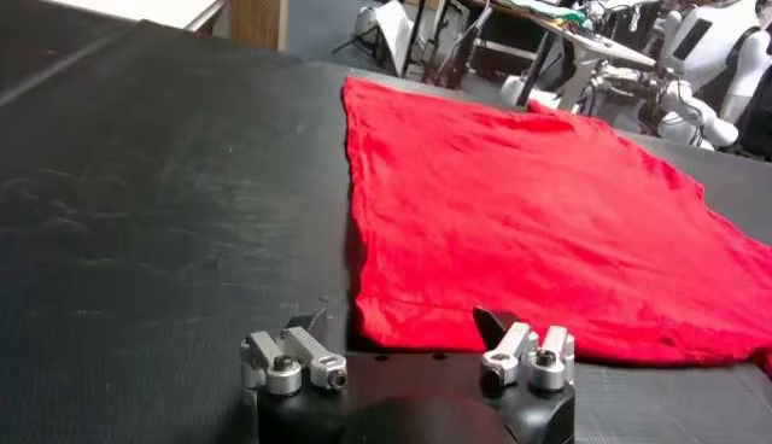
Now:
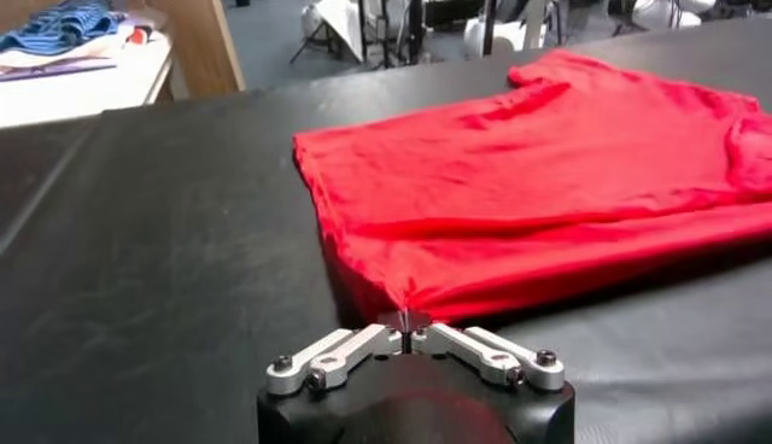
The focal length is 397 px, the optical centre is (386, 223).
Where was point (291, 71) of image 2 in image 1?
[332, 58]
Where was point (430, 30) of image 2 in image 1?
[472, 71]
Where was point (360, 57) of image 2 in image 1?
[399, 70]
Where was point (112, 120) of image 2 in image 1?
[149, 30]
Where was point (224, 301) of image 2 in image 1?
[201, 229]
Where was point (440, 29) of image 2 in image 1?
[482, 75]
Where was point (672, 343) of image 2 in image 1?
[610, 413]
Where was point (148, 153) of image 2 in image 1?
[174, 73]
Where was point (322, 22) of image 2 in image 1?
[375, 26]
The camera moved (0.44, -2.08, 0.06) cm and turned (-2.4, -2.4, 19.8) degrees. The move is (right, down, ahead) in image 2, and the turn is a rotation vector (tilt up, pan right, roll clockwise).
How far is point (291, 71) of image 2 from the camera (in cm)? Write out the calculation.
Match in image 1: (332, 58)
Lens distortion: small
Without the rotation = (332, 58) rotated by (2.4, 2.4, -19.8) degrees = (292, 66)
Parallax in y = 66 - 71 = -5 px, too small to triangulate
Depth by eye ≈ 298.8 cm
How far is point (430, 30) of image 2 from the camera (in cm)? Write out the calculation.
Match in image 1: (472, 71)
Lens distortion: small
Without the rotation = (472, 71) rotated by (2.4, 2.4, -19.8) degrees = (430, 27)
Parallax in y = 27 - 30 = -3 px, too small to triangulate
Depth by eye ≈ 365.3 cm
